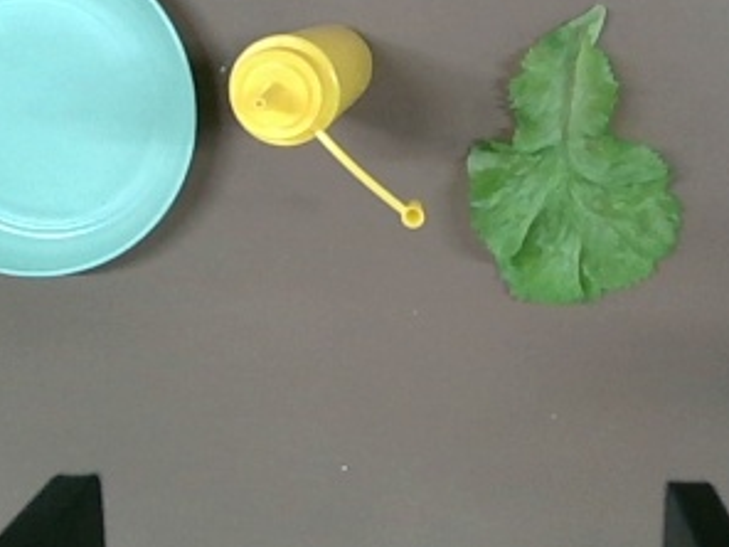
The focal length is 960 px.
(1) What's the z-distance of the point at <636, 222> from the camera?
[A] 53.8 cm
[B] 77.1 cm
[C] 26.1 cm
[D] 37.5 cm
Solution: A
(2) Range to the point at <447, 353>?
[A] 58.4 cm
[B] 39.6 cm
Solution: A
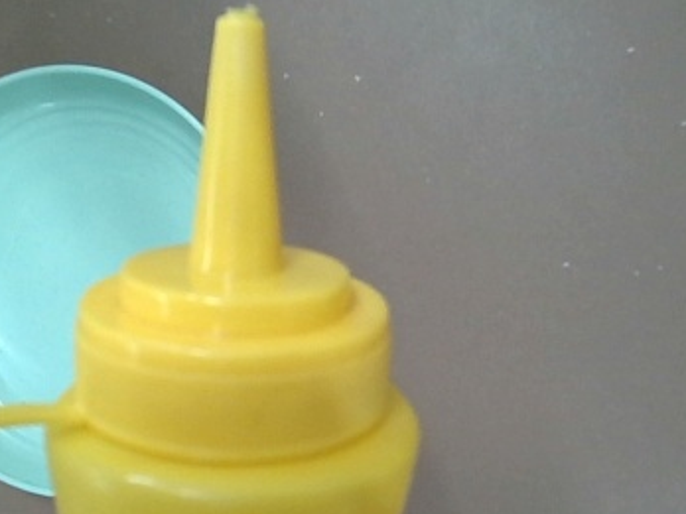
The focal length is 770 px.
(3) What's the z-distance of the point at <379, 428> from the camera?
[A] 30.5 cm
[B] 7.8 cm
[C] 15.4 cm
Solution: A
(4) Range to the point at <592, 347>?
[A] 54.9 cm
[B] 32.6 cm
[C] 92.3 cm
[D] 155.3 cm
Solution: B
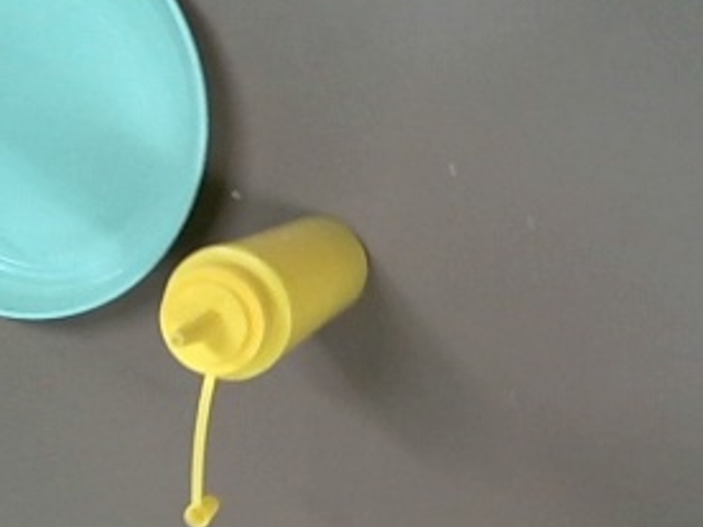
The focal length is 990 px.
(5) What's the z-distance of the point at <29, 390> from the camera?
[A] 124.9 cm
[B] 34.4 cm
[C] 81.3 cm
[D] 52.9 cm
Solution: D
(6) Range to the point at <108, 232>?
[A] 26.6 cm
[B] 49.4 cm
[C] 169.8 cm
[D] 91.6 cm
Solution: B
